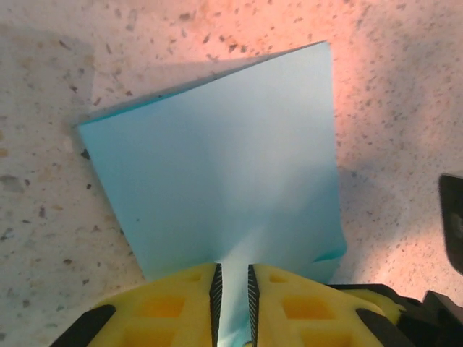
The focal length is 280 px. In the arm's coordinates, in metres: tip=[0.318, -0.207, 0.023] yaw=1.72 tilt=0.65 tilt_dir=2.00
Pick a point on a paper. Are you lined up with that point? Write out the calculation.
Paper: at (218, 166)
Where the gripper would land, going straight down: (213, 256)
Error right in the image ≈ 0.003 m
Error up in the image ≈ 0.035 m
Image right, in the arm's axes = (cos(yaw), sin(yaw)) = (cos(1.72), sin(1.72)) = (-0.149, 0.989)
Image up, in the arm's axes = (-sin(yaw), cos(yaw)) = (-0.989, -0.149)
Move = error right · image right + error up · image up = 0.003 · (-0.149, 0.989) + 0.035 · (-0.989, -0.149) = (-0.035, -0.002) m
Target = tip + move = (0.318, -0.207) + (-0.035, -0.002) = (0.283, -0.209) m
Length of the move = √((-0.035)² + (-0.002)²) = 0.035 m
Lined up (within 0.02 m)? 0.035 ≥ 0.02, so no
